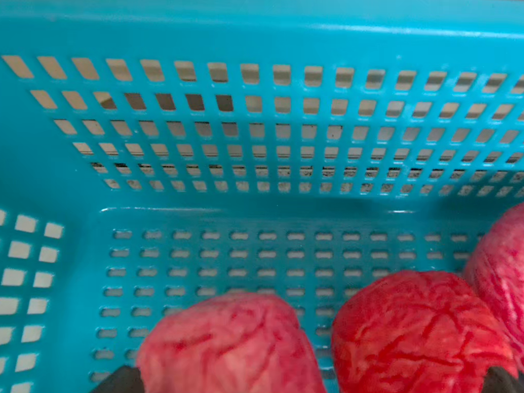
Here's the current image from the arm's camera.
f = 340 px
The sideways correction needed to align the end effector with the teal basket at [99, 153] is 3.7 inches to the left.
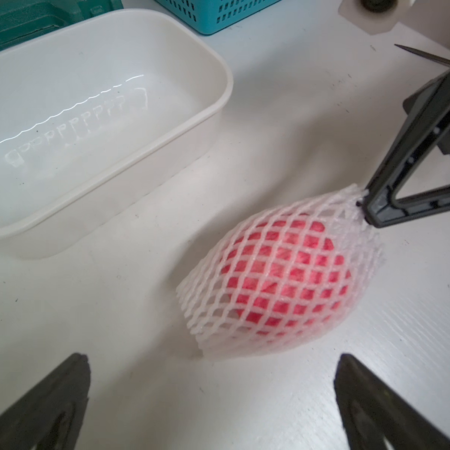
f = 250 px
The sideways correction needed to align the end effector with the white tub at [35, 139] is 7.0 inches to the left.
